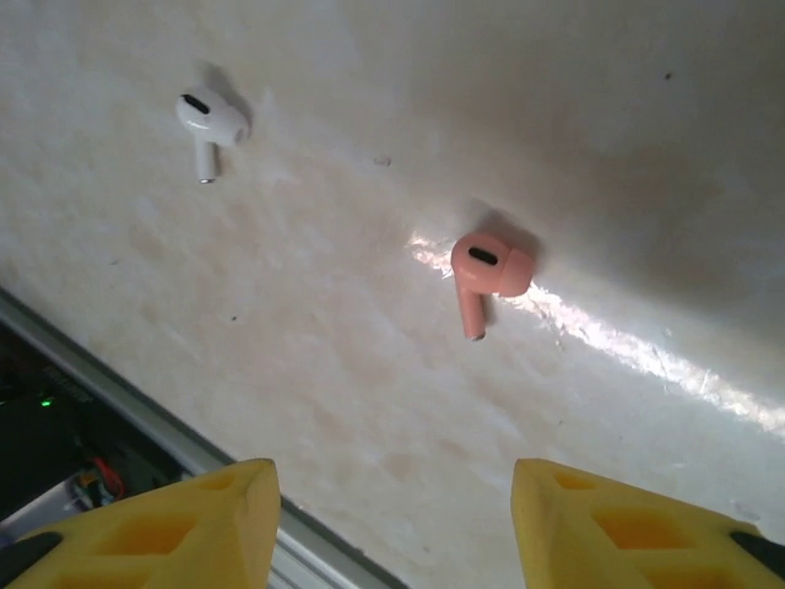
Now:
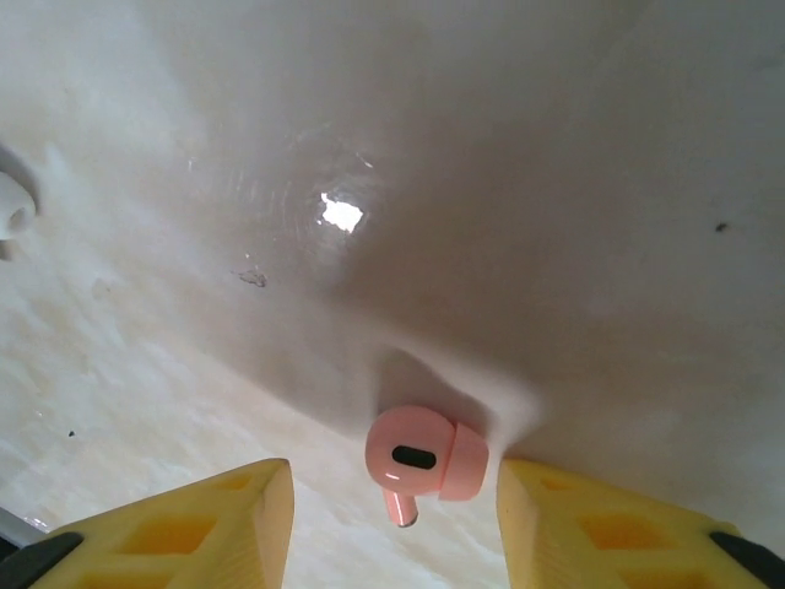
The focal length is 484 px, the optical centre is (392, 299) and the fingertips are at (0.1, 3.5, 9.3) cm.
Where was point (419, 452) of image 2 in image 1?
[486, 253]
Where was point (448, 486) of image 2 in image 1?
[506, 280]
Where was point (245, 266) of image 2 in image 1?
[378, 151]
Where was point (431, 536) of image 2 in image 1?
[494, 366]
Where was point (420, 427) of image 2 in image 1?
[487, 244]
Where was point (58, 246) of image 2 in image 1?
[257, 158]
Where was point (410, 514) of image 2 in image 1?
[479, 327]
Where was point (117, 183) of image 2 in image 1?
[304, 106]
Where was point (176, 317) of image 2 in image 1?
[327, 201]
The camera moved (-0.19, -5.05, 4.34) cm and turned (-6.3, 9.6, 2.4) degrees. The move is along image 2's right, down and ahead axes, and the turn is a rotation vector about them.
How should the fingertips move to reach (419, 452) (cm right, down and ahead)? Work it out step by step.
In image 1: (486, 253)
Lens distortion: small
Corrected for the turn = (486, 253) rotated by (6.3, -9.6, -2.4) degrees = (401, 198)
Parallax in y = 198 − 452 = -254 px
Pixels from centre = 198 − 299 = -101 px
Depth = (focal length × move down − pixels from centre × move ahead) / parallax = (484 × (-5.05) − (-101) × 4.34) / (-254) = (-2444.2 − (-438.34)) / (-254) = -2005.86 / (-254) = 7.9 cm
Right of the camera = (x − centre x) × depth / focal length = (419 − 392) × 7.9 / 484 = 0.4 cm
Down from the camera = (y − centre y) × depth / focal length = (452 − 299) × 7.9 / 484 = 2.5 cm
From the fingertips = (right, down, depth) − fingertips = (0.4, 2.5, 7.9) − (0.1, 3.5, 9.3) = (0.3, -1.0, -1.4) cm
Is that point where the fingertips would close? maybe
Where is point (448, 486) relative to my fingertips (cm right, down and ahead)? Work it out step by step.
In image 1: (506, 280)
Lens distortion: small
Corrected for the turn = (506, 280) rotated by (6.3, -9.6, -2.4) degrees = (422, 224)
Parallax in y = 224 − 486 = -262 px
Pixels from centre = 224 − 299 = -75 px
Depth = (focal length × move down − pixels from centre × move ahead) / parallax = (484 × (-5.05) − (-75) × 4.34) / (-262) = (-2444.2 − (-325.5)) / (-262) = -2118.7 / (-262) = 8.1 cm
Right of the camera = (x − centre x) × depth / focal length = (448 − 392) × 8.1 / 484 = 0.9 cm
Down from the camera = (y − centre y) × depth / focal length = (486 − 299) × 8.1 / 484 = 3.1 cm
From the fingertips = (right, down, depth) − fingertips = (0.9, 3.1, 8.1) − (0.1, 3.5, 9.3) = (0.8, -0.4, -1.2) cm
Is that point where the fingertips would close? yes
